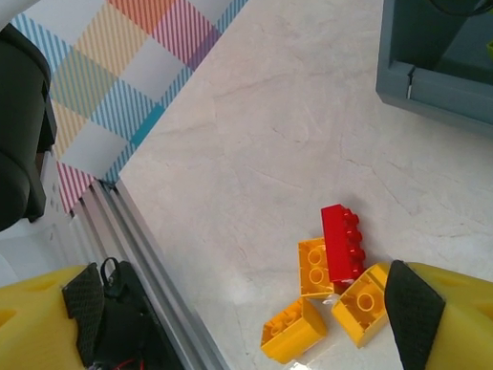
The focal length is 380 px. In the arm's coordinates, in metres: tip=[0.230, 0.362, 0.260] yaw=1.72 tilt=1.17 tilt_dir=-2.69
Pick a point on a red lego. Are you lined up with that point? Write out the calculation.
Red lego: pixel (342, 235)
Spot straight below the gripper: (453, 359)
Error right in the picture ≈ -0.050 m
Error up in the picture ≈ 0.090 m
Picture right, in the arm's axes = (cos(yaw), sin(yaw)) = (cos(1.72), sin(1.72)) = (-0.149, 0.989)
Picture up, in the arm's axes = (-sin(yaw), cos(yaw)) = (-0.989, -0.149)
Move = error right × picture right + error up × picture up = -0.050 × (-0.149, 0.989) + 0.090 × (-0.989, -0.149) = (-0.082, -0.063) m
Goal = tip + move = (0.230, 0.362) + (-0.082, -0.063) = (0.148, 0.299) m
Length of the move = √((-0.082)² + (-0.063)²) = 0.103 m
Lined up (within 0.02 m)? 0.103 ≥ 0.02, so no
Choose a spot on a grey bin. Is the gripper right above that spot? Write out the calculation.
Grey bin: pixel (446, 90)
Spot straight below the gripper: (453, 359)
Error right in the picture ≈ 0.061 m
Error up in the picture ≈ 0.169 m
Picture right, in the arm's axes = (cos(yaw), sin(yaw)) = (cos(1.72), sin(1.72)) = (-0.149, 0.989)
Picture up, in the arm's axes = (-sin(yaw), cos(yaw)) = (-0.989, -0.149)
Move = error right × picture right + error up × picture up = 0.061 × (-0.149, 0.989) + 0.169 × (-0.989, -0.149) = (-0.176, 0.035) m
Goal = tip + move = (0.230, 0.362) + (-0.176, 0.035) = (0.054, 0.397) m
Length of the move = √((-0.176)² + 0.035²) = 0.179 m
Lined up (within 0.02 m)? 0.179 ≥ 0.02, so no
